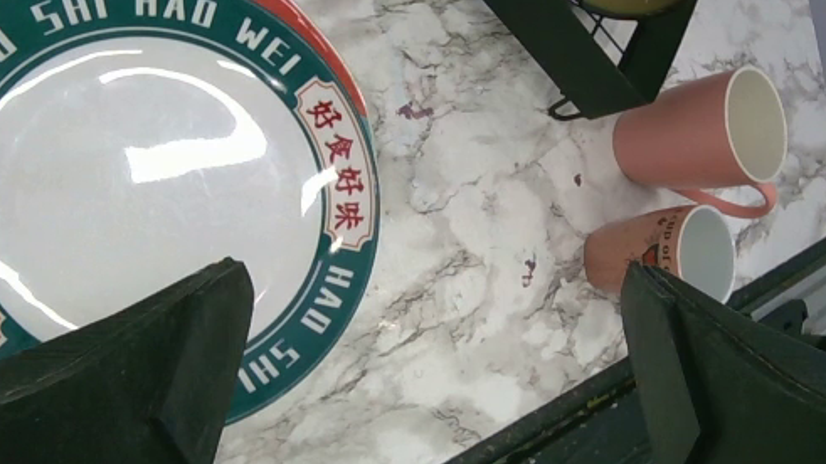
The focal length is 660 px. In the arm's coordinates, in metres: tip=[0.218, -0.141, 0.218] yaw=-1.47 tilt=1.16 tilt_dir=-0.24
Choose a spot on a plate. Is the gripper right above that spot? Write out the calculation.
Plate: at (140, 120)
Spot straight below the gripper: (184, 296)
Error right in the picture ≈ -0.029 m
Error up in the picture ≈ 0.076 m
Picture right, in the arm's axes = (cos(yaw), sin(yaw)) = (cos(-1.47), sin(-1.47)) = (0.101, -0.995)
Picture up, in the arm's axes = (-sin(yaw), cos(yaw)) = (0.995, 0.101)
Move = error right × picture right + error up × picture up = -0.029 × (0.101, -0.995) + 0.076 × (0.995, 0.101) = (0.073, 0.037) m
New position = tip + move = (0.218, -0.141) + (0.073, 0.037) = (0.291, -0.104) m
Distance to move = √(0.073² + 0.037²) = 0.082 m
Lined up (within 0.02 m)? 0.082 ≥ 0.02, so no
